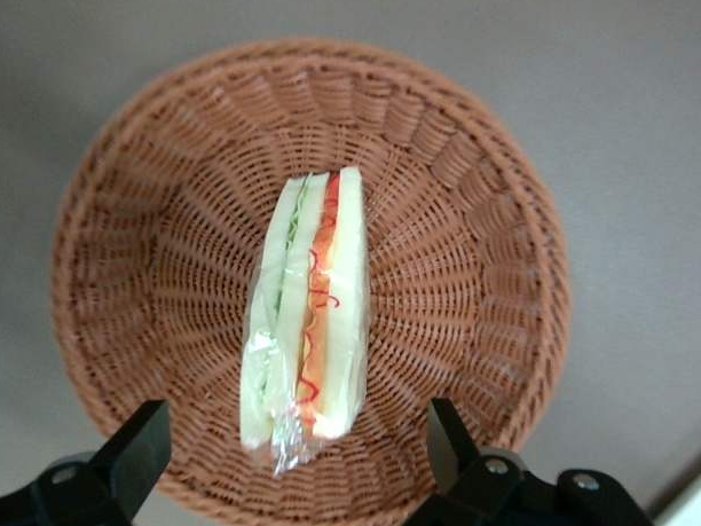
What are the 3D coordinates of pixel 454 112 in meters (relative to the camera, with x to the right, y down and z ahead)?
(0.052, -0.076, 0.224)

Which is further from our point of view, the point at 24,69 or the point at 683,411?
the point at 683,411

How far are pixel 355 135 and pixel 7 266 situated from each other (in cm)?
25.9

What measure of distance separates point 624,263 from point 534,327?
0.094 meters

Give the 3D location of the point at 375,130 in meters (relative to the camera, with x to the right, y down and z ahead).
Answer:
(0.015, -0.078, 0.262)

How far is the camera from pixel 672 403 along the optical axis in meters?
0.305

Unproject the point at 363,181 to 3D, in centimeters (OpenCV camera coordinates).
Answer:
(0.8, -4.9, 27.0)

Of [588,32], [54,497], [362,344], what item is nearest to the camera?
[54,497]

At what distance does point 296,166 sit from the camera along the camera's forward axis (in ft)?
0.881

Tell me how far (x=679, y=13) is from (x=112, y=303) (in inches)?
15.09

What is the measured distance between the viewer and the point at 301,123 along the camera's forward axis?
0.864ft

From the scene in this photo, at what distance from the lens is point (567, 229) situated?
28.6 cm

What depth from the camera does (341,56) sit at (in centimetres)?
22.4

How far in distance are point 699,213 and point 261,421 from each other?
11.55 inches

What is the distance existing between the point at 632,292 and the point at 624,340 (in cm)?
3.4

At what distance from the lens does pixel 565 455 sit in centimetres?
31.6

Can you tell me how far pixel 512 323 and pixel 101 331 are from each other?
250mm

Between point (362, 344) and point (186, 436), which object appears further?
point (186, 436)

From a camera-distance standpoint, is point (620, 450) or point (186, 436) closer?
point (186, 436)

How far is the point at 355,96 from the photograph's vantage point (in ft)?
0.794

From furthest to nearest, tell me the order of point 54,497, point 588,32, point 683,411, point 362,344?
point 683,411 → point 588,32 → point 362,344 → point 54,497

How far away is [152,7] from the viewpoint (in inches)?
10.81

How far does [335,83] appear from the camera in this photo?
0.236 m
